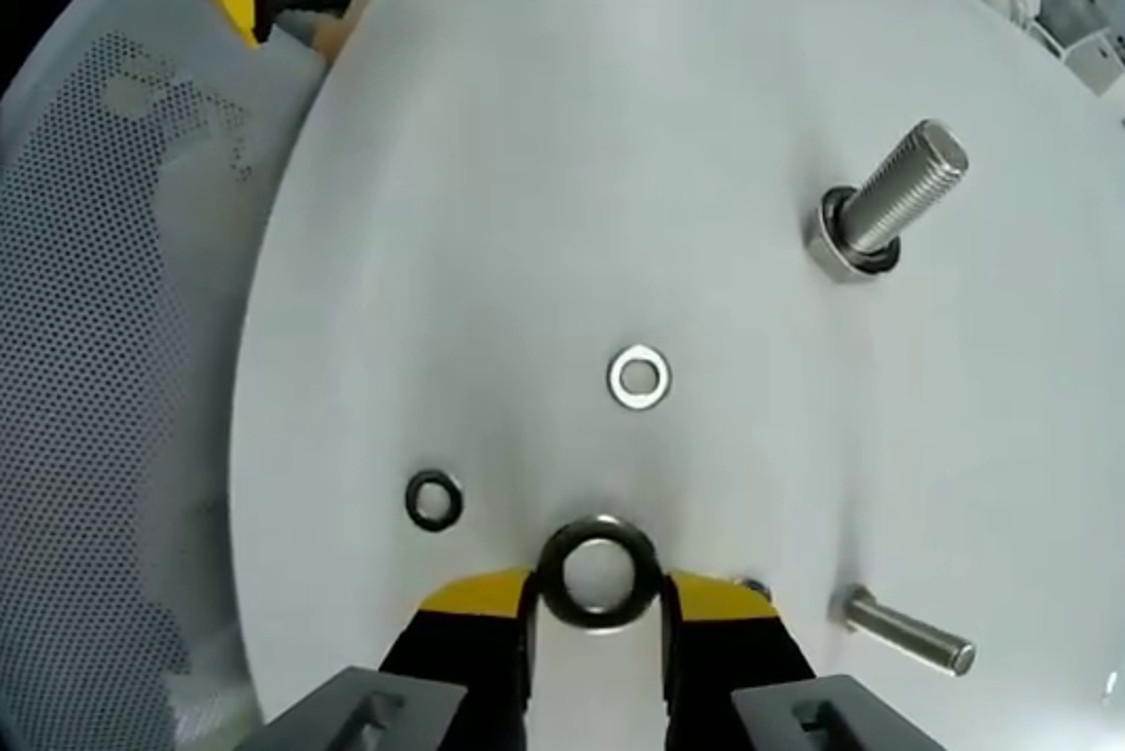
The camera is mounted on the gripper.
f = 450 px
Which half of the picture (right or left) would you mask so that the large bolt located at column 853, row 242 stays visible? Left
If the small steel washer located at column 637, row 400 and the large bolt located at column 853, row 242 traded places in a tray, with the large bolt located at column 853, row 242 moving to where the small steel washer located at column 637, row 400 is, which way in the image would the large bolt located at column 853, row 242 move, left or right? Left
